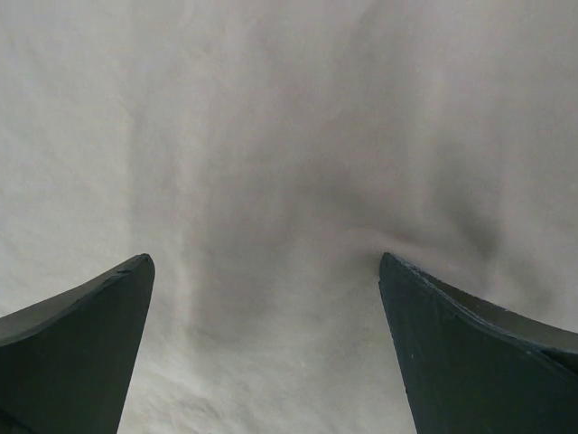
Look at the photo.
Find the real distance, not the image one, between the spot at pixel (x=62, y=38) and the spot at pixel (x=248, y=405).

18.6cm

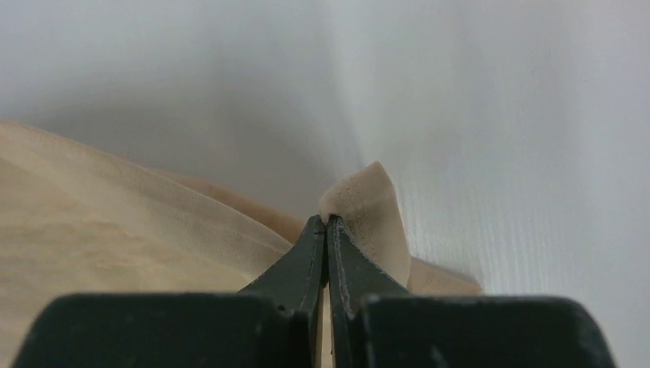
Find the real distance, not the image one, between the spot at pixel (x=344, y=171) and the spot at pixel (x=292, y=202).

3.3cm

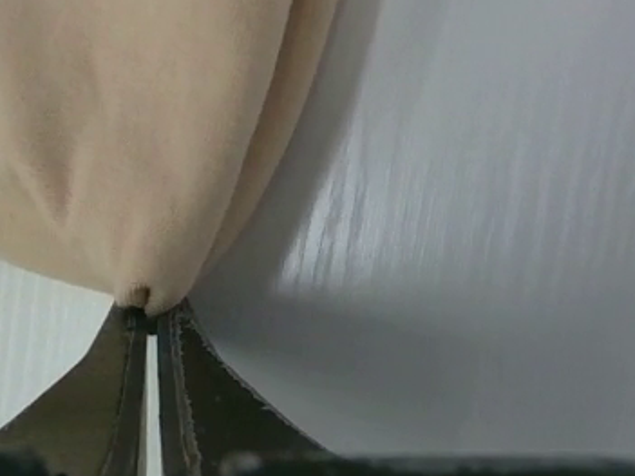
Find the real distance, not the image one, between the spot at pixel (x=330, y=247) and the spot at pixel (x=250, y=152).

2.1cm

